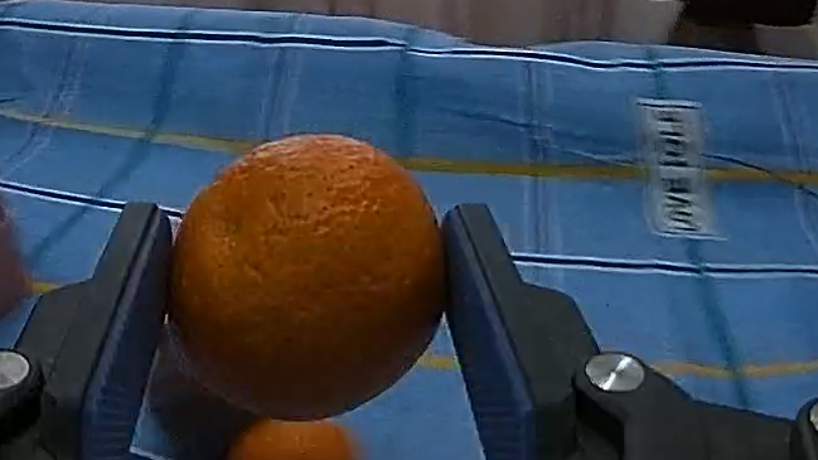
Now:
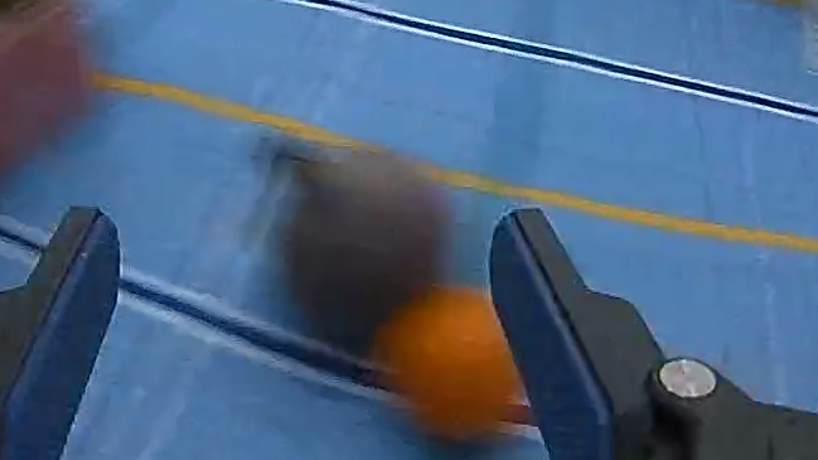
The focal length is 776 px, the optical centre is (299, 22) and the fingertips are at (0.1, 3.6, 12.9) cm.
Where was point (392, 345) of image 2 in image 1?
out of view
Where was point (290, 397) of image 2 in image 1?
out of view
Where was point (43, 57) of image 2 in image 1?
out of view
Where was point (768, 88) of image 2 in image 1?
[604, 252]
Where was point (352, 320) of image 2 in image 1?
[202, 439]
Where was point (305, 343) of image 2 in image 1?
out of view
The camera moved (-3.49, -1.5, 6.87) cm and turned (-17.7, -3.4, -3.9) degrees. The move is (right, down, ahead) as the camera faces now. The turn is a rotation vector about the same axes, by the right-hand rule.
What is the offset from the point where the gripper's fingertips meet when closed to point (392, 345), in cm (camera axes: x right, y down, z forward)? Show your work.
In image 1: out of view, so can't triangulate
Estimated depth ≈ 16.4 cm
Right of the camera ≈ 2.1 cm
Down from the camera ≈ 7.3 cm
Offset = (right, down, depth) - fingertips = (2.1, 7.3, 16.4) - (0.1, 3.6, 12.9) = (2.0, 3.7, 3.5) cm
Is that point where the fingertips would close? no
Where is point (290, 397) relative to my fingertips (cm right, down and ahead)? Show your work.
In image 1: out of view, so can't triangulate
Estimated depth ≈ 17.3 cm
Right of the camera ≈ -0.2 cm
Down from the camera ≈ 9.1 cm
Offset = (right, down, depth) - fingertips = (-0.2, 9.1, 17.3) - (0.1, 3.6, 12.9) = (-0.3, 5.5, 4.4) cm
Is that point where the fingertips would close? no
